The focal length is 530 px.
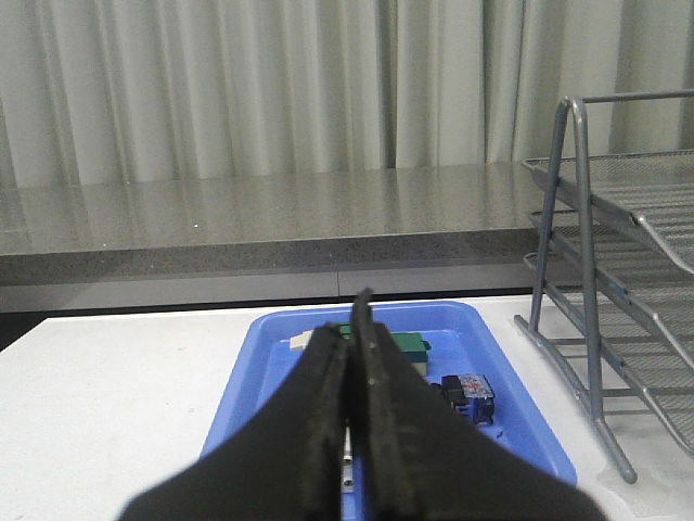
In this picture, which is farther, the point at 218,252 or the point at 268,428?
the point at 218,252

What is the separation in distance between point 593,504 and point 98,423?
0.535 meters

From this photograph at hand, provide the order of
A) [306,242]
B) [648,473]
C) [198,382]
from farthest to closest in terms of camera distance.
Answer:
[306,242]
[198,382]
[648,473]

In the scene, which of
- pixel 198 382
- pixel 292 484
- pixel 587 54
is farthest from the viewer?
pixel 587 54

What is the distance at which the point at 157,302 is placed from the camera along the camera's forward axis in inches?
29.78

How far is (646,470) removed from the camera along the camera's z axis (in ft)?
1.308

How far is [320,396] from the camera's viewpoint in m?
0.087

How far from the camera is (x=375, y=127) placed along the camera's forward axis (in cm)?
134.1

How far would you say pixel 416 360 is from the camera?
1.750ft

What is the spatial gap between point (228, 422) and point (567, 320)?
405 millimetres

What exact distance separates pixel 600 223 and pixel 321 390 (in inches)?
16.78

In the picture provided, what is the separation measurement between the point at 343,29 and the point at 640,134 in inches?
31.49

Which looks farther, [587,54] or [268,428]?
[587,54]

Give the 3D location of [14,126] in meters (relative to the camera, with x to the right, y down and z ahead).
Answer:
(-0.824, -0.272, 1.326)

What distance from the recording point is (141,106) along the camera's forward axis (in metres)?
1.329

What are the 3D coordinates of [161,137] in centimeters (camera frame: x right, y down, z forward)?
(-47.8, -25.3, 136.9)

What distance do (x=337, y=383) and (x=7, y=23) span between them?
5.012 feet

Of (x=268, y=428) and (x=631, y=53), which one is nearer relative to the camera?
(x=268, y=428)

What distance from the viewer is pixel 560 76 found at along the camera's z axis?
53.11 inches

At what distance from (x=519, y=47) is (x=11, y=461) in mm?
1260

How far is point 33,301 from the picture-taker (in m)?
0.761

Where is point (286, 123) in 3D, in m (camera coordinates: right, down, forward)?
(-0.160, -0.296, 1.394)

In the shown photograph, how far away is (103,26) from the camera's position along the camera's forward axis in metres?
1.305
